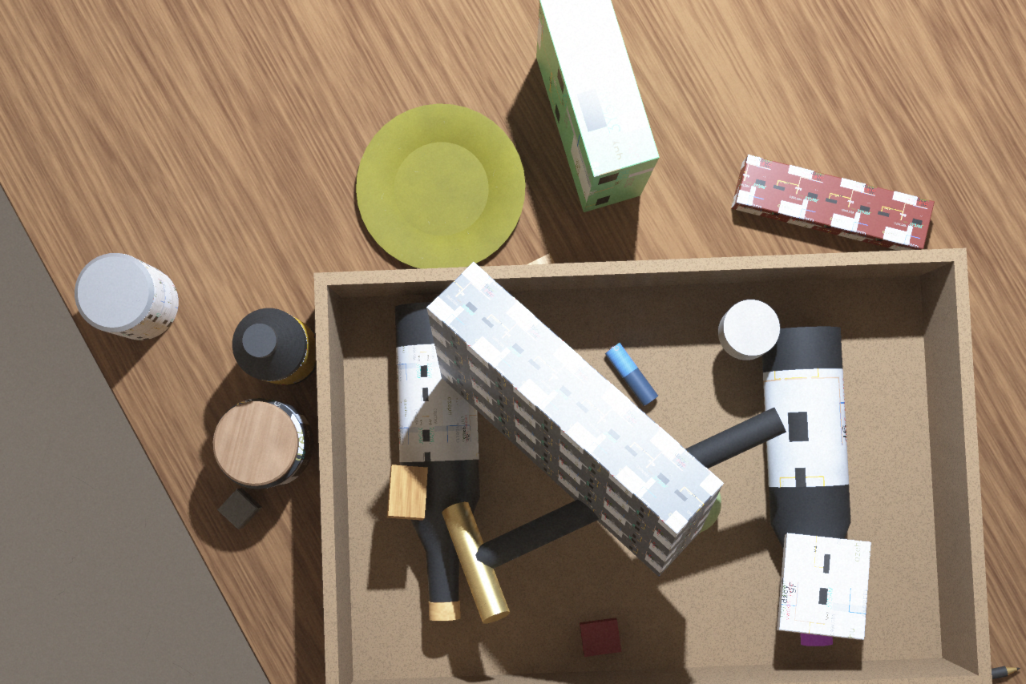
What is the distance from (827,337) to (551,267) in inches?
10.74

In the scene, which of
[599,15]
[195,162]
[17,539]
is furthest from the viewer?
[17,539]

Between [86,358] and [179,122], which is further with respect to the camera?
[86,358]

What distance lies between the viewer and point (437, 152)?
1.52 metres

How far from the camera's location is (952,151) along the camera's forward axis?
1.52 meters

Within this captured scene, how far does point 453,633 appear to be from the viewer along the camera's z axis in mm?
1484

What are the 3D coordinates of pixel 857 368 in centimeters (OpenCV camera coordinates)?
(34.1, 2.7, 150.2)

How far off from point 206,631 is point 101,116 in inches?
38.23

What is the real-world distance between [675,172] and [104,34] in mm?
592

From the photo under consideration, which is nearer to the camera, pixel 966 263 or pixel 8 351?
pixel 966 263

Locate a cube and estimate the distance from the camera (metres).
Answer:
(240, 508), 1.468 metres

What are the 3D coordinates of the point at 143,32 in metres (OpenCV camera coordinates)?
(-0.373, -0.313, 1.530)

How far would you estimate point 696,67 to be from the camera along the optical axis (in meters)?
1.53

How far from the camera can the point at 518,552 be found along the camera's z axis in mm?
1376

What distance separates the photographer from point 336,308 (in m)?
1.46

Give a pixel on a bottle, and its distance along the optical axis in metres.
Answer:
(275, 347), 1.347 metres

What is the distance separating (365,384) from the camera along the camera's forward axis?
4.927ft

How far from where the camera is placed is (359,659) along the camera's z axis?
148.3cm

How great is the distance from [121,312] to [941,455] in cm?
78.8
